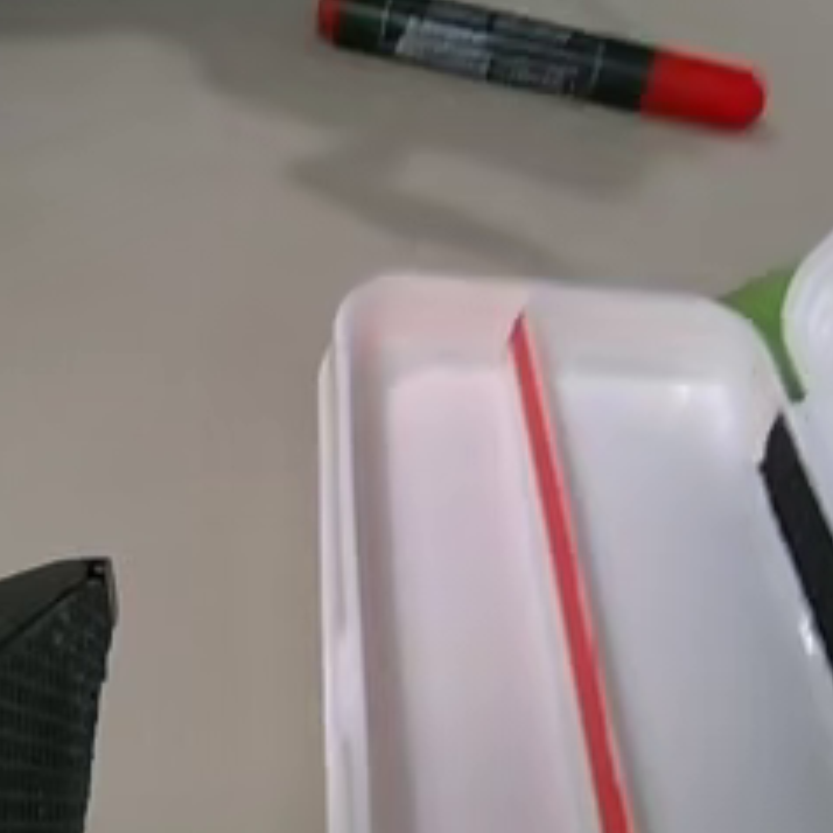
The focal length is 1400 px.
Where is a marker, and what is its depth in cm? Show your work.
Pixel: (491, 47)
Edges: (321, 9), (762, 105)
Apparent span = sqrt((762 - 321)^2 + (105 - 9)^2) = 451 px
Real span: about 10.8 cm
Depth = focal length * real span / apparent span = 1400 * 10.8 / 451 = 33.5 cm
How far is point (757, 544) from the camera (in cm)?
22.3
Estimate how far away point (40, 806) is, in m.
0.084
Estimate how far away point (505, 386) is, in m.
0.245
